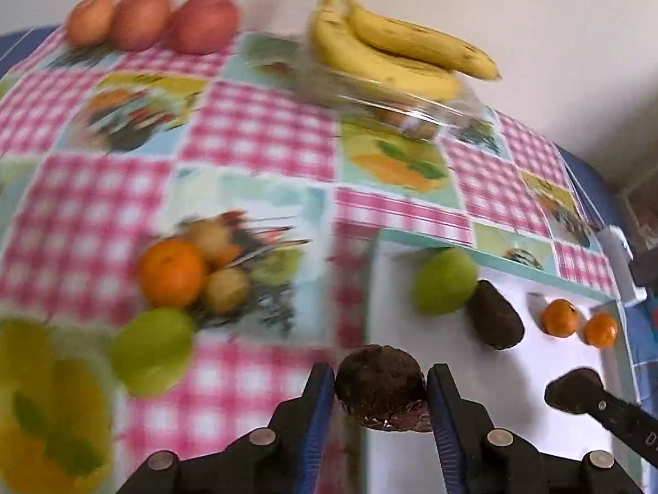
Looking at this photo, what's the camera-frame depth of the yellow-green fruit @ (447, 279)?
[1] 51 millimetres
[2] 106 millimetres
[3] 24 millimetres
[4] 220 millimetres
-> 4
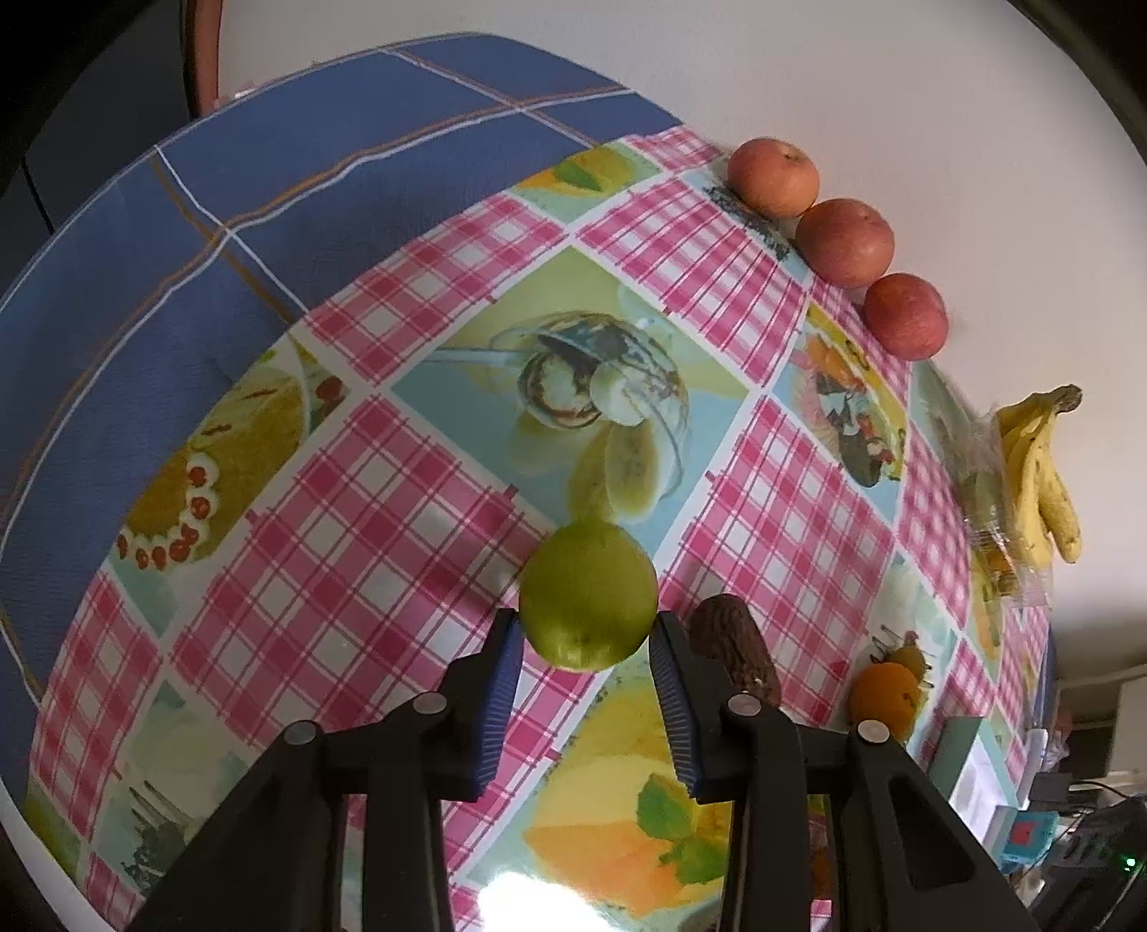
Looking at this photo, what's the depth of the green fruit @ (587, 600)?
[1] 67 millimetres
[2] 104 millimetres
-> 2
